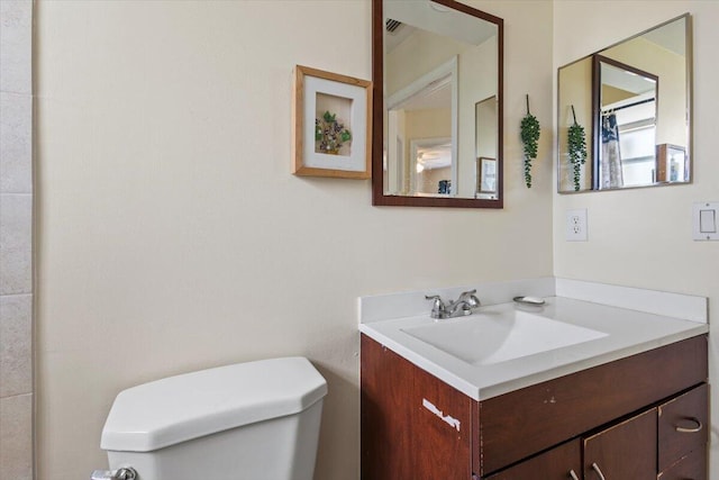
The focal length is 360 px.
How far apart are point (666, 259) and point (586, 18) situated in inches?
36.8

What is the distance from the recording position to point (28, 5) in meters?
0.75

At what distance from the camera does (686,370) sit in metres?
1.00

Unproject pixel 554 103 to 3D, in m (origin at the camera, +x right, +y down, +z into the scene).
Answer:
(0.80, -0.56, 1.46)

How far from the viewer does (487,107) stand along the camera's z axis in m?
1.32

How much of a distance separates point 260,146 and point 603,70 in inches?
49.1

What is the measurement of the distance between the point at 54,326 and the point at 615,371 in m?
1.29

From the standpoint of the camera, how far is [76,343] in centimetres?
80

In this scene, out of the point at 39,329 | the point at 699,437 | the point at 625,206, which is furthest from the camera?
the point at 625,206

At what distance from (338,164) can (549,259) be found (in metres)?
1.01

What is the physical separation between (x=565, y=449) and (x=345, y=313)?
24.7 inches

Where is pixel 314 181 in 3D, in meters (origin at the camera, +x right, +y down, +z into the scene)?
(-0.13, -0.17, 1.04)

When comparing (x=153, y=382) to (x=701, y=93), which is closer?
(x=153, y=382)

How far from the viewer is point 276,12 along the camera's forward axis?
991 millimetres

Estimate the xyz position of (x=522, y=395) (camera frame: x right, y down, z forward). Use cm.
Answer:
(33, 31, 72)

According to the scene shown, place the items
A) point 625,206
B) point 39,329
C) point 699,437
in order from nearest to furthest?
point 39,329
point 699,437
point 625,206

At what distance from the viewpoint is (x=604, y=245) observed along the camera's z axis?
1.30 meters

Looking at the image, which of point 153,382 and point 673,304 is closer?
point 153,382

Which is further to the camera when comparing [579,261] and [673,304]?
[579,261]

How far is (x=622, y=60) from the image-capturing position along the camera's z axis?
1.23 metres

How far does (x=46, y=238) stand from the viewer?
773 millimetres

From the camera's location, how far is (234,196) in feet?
3.09

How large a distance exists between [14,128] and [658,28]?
177cm
